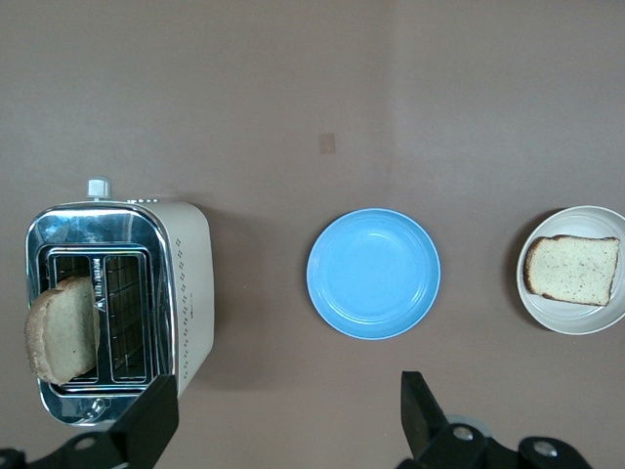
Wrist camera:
Q1. If the goal is to get the toaster farther from the photo's vertical midline, should I tap its right or left side?
1: right
2: left
A1. 1

Q2. In standard image coordinates, is the x value of the toaster less than half the image width?
1: no
2: yes
A2. 2

